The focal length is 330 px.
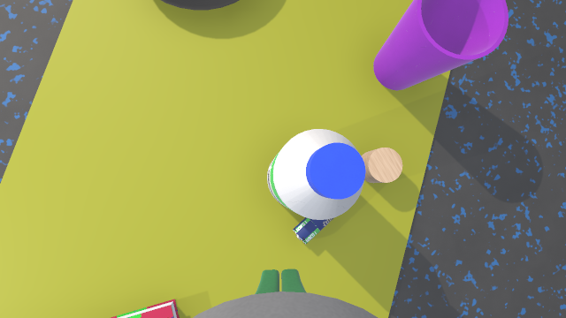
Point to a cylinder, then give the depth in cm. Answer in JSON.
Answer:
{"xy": [382, 165], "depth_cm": 29.5}

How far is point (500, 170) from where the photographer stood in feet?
1.12

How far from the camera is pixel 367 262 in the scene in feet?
1.04

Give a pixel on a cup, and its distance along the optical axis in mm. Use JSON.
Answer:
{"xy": [447, 29], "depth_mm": 284}

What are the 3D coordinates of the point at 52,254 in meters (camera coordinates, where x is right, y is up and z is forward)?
(-0.205, -0.085, 0.290)

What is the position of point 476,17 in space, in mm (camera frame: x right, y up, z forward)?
(152, 111, 256)

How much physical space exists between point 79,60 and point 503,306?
1.577 feet

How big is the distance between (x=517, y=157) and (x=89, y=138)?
430mm

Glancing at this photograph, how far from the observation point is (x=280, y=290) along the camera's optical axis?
0.31 m

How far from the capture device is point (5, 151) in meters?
0.30

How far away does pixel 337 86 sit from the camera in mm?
329

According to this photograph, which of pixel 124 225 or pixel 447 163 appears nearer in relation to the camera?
pixel 124 225

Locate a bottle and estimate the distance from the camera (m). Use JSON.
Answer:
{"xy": [323, 174], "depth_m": 0.171}

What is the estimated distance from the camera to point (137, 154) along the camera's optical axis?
0.999ft

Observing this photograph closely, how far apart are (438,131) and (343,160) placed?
8.36 inches

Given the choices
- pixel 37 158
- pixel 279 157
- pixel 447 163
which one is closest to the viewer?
pixel 279 157

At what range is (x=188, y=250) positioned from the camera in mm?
302

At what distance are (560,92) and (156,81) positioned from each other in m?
0.43

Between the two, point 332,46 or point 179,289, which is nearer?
point 179,289

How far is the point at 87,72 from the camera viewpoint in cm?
30.6
